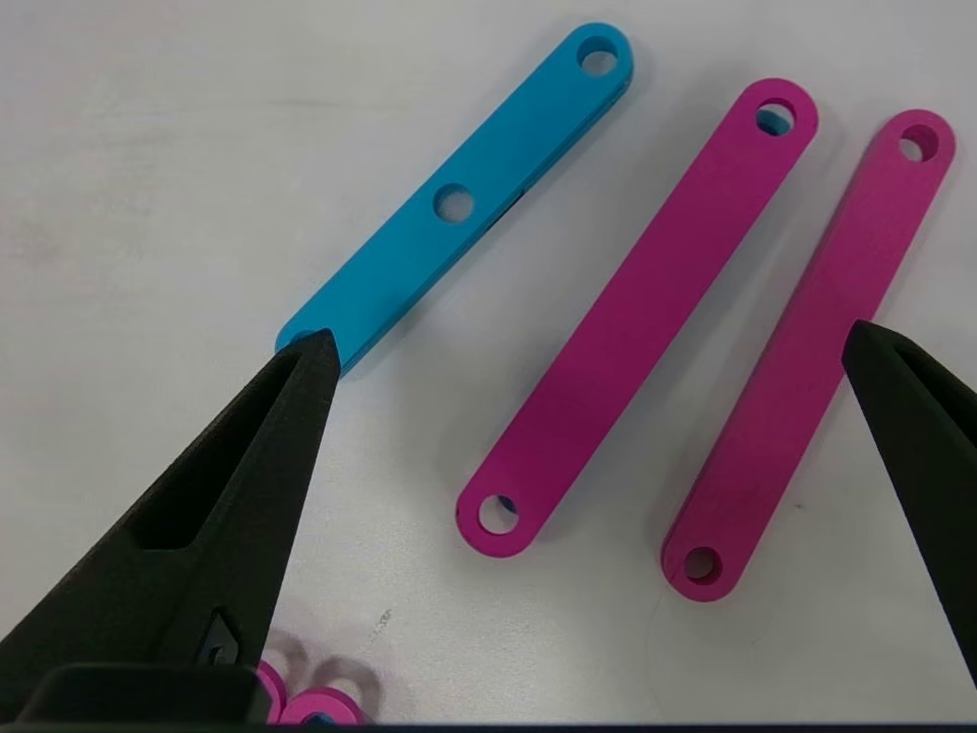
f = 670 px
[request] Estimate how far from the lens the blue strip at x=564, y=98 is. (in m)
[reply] Maybe 0.16m.
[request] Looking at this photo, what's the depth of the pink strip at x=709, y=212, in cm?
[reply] Somewhere near 15cm.
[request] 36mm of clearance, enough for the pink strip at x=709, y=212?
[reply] Yes
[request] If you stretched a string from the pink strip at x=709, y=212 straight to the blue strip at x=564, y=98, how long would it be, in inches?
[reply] Roughly 2in.
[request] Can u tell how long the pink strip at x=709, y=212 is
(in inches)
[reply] Around 5in, longest side.
